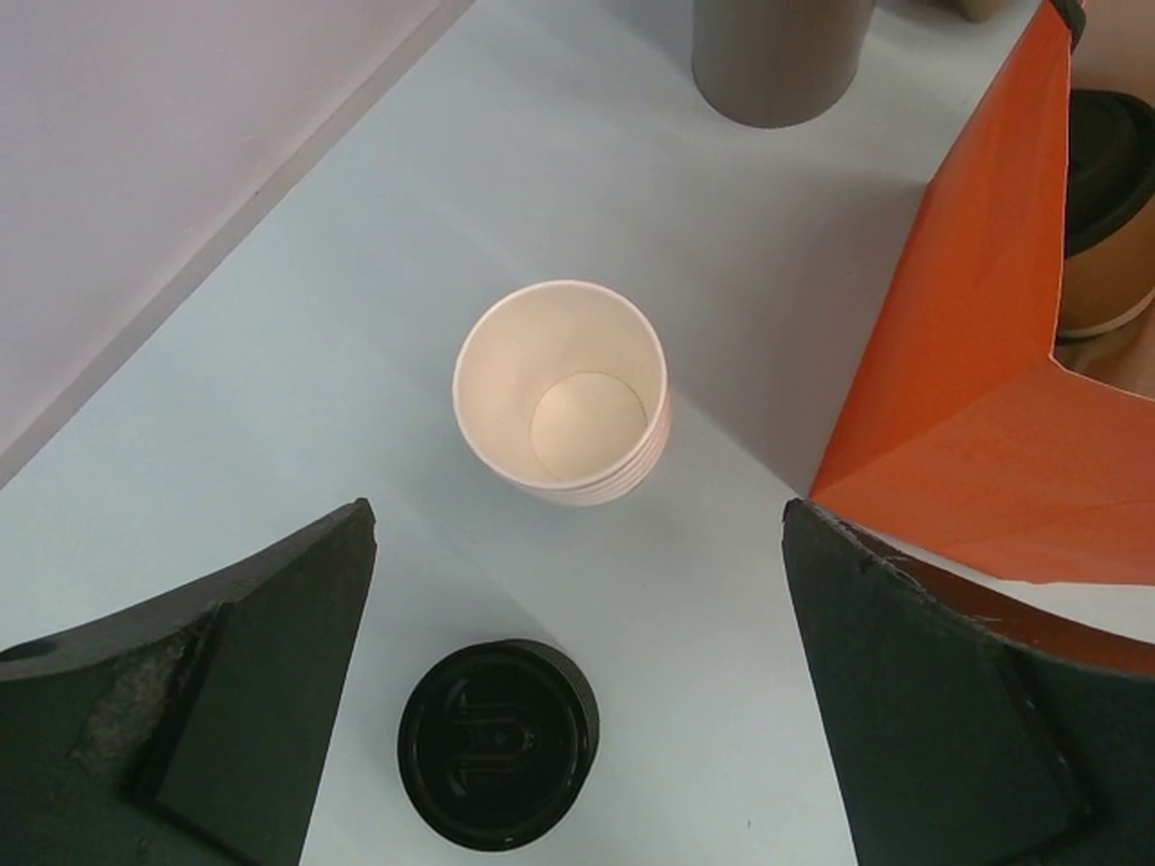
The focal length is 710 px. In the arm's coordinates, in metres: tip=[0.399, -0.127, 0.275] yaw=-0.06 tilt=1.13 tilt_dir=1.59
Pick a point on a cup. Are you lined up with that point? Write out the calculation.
Cup: at (560, 377)
Spot straight below the gripper: (658, 577)
Offset right in the image ≈ -0.044 m
Offset up in the image ≈ 0.101 m
Image right, in the arm's axes = (cos(yaw), sin(yaw)) = (cos(-0.06), sin(-0.06)) = (0.998, -0.060)
Image up, in the arm's axes = (-sin(yaw), cos(yaw)) = (0.060, 0.998)
Move = offset right × image right + offset up × image up = -0.044 × (0.998, -0.060) + 0.101 × (0.060, 0.998) = (-0.038, 0.103) m
Goal = tip + move = (0.399, -0.127) + (-0.038, 0.103) = (0.361, -0.024) m
Length of the move = √((-0.038)² + 0.103²) = 0.110 m
Lined up (within 0.02 m)? 0.110 ≥ 0.02, so no
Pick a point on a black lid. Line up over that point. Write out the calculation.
Black lid: at (498, 722)
Spot straight below the gripper: (658, 577)
Offset right in the image ≈ -0.073 m
Offset up in the image ≈ -0.070 m
Image right, in the arm's axes = (cos(yaw), sin(yaw)) = (cos(-0.06), sin(-0.06)) = (0.998, -0.060)
Image up, in the arm's axes = (-sin(yaw), cos(yaw)) = (0.060, 0.998)
Move = offset right × image right + offset up × image up = -0.073 × (0.998, -0.060) + (-0.070) × (0.060, 0.998) = (-0.077, -0.065) m
Goal = tip + move = (0.399, -0.127) + (-0.077, -0.065) = (0.322, -0.192) m
Length of the move = √((-0.077)² + (-0.065)²) = 0.101 m
Lined up before moving (within 0.02 m)? 0.101 ≥ 0.02, so no
